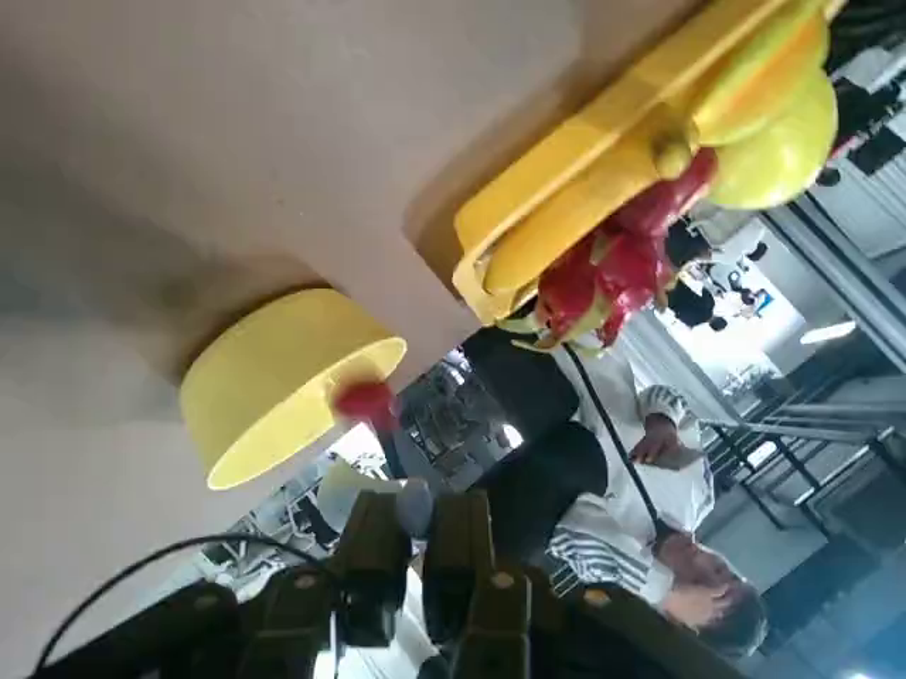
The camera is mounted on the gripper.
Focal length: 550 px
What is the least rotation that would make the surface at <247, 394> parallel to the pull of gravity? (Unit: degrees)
16 deg
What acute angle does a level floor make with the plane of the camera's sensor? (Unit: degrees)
80 deg
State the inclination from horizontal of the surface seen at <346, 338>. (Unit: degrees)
73 deg
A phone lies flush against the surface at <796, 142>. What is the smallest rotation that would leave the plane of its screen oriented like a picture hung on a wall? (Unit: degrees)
45 deg
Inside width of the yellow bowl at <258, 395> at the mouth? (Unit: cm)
11cm
